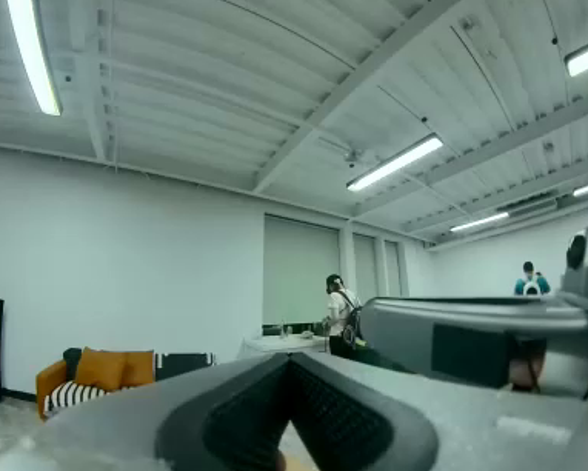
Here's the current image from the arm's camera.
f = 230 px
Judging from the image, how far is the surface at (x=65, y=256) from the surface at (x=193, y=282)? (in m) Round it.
1.4 meters
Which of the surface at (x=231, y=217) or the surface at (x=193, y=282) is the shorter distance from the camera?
the surface at (x=193, y=282)
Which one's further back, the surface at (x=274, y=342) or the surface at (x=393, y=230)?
the surface at (x=393, y=230)
